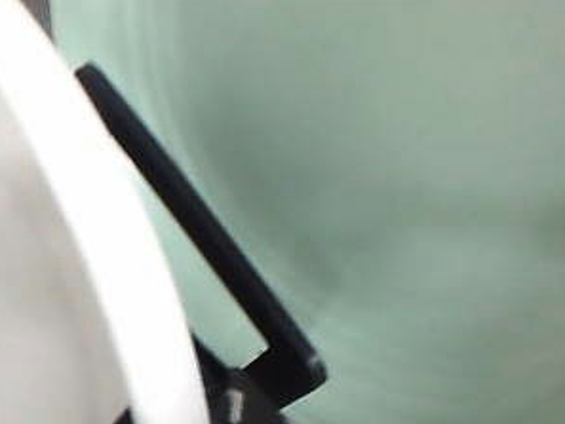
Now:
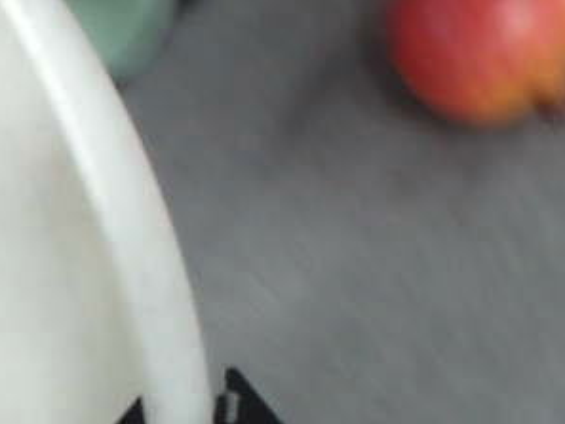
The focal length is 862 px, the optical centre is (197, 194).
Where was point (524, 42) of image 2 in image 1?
out of view
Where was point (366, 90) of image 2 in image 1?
out of view
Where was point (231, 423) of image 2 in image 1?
on the gripper
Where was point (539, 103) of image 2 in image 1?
out of view
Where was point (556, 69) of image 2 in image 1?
out of view
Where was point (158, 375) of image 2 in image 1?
moved
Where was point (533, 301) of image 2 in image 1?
out of view
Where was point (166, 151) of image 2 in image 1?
out of view
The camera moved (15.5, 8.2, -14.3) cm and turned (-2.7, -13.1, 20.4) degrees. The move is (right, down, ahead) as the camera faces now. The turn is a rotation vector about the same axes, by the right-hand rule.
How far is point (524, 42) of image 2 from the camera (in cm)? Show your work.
In image 1: out of view, so can't triangulate
Depth ~ 32.8 cm
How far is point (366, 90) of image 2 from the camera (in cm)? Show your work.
In image 1: out of view, so can't triangulate
Depth ~ 39.4 cm
